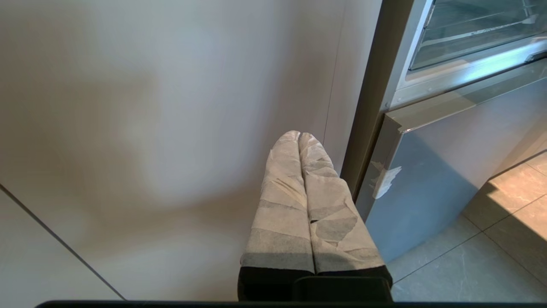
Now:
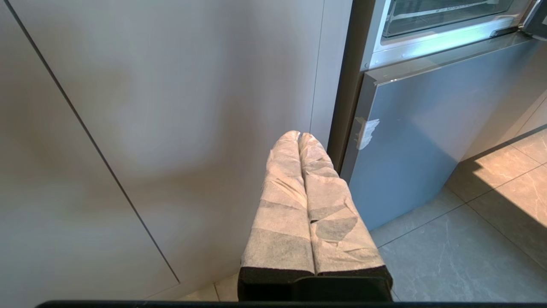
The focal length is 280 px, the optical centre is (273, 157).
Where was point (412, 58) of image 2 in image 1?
[440, 92]
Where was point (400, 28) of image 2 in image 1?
[428, 58]
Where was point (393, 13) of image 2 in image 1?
[422, 41]
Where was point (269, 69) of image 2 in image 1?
[269, 118]
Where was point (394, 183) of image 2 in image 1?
[410, 222]
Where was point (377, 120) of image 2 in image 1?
[398, 168]
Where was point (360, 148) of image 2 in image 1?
[377, 197]
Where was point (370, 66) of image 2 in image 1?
[391, 104]
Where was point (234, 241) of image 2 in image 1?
[229, 293]
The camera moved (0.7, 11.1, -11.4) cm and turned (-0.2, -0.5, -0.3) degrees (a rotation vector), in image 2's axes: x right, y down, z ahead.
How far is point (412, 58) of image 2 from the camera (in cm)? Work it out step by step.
In image 1: (440, 92)
Lens distortion: small
Corrected for the turn = (440, 92) rotated by (0.2, 0.5, 0.3) degrees = (444, 92)
Shift in y = 92 - 58 = 34 px
Pixels from centre = 92 - 157 = -65 px
Depth = (focal length * move down - pixels from centre * move ahead) / shift = (280 * 11.1 - (-65) * (-11.4)) / 34 = (3108 - 741) / 34 = 2367 / 34 = 69.6 cm
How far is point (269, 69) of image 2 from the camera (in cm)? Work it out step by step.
In image 1: (269, 118)
Lens distortion: small
Corrected for the turn = (269, 118) rotated by (0.2, 0.5, 0.3) degrees = (272, 117)
Shift in y = 117 - 69 = 48 px
Pixels from centre = 117 - 157 = -40 px
Depth = (focal length * move down - pixels from centre * move ahead) / shift = (280 * 11.1 - (-40) * (-11.4)) / 48 = (3108 - 456) / 48 = 2652 / 48 = 55.2 cm
